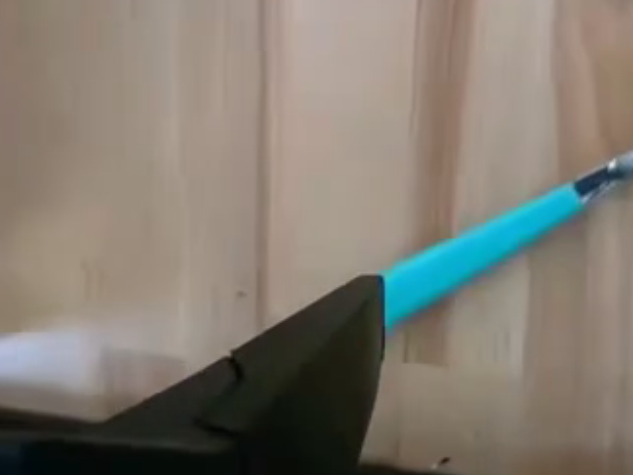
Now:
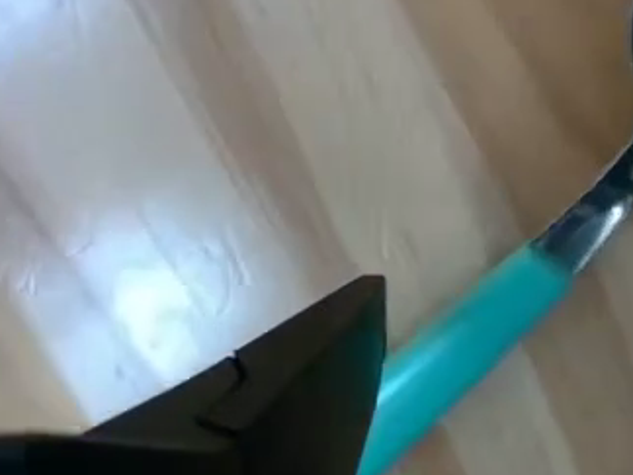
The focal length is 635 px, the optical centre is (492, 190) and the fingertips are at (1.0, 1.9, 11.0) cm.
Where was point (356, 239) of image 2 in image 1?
[464, 164]
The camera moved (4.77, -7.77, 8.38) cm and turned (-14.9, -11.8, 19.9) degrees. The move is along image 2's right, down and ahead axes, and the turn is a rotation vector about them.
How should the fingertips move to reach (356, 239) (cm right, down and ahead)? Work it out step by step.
Same point in image 1: (464, 164)
Lens distortion: small
With the camera's turn undone = (464, 164) rotated by (14.9, 11.8, -19.9) degrees = (558, -17)
Shift in y = -17 − 239 = -256 px
Pixels from centre = -17 − 190 = -207 px
Depth = (focal length × move down − pixels from centre × move ahead) / shift = (635 × (-7.77) − (-207) × 8.38) / (-256) = (-4933.95 − (-1734.66)) / (-256) = -3199.29 / (-256) = 12.5 cm
Right of the camera = (x − centre x) × depth / focal length = (356 − 492) × 12.5 / 635 = -2.7 cm
Down from the camera = (y − centre y) × depth / focal length = (239 − 190) × 12.5 / 635 = 1.0 cm
From the fingertips = (right, down, depth) − fingertips = (-2.7, 1.0, 12.5) − (1.0, 1.9, 11.0) = (-3.7, -0.9, 1.5) cm
If I closed now, would that point be between the fingertips? no
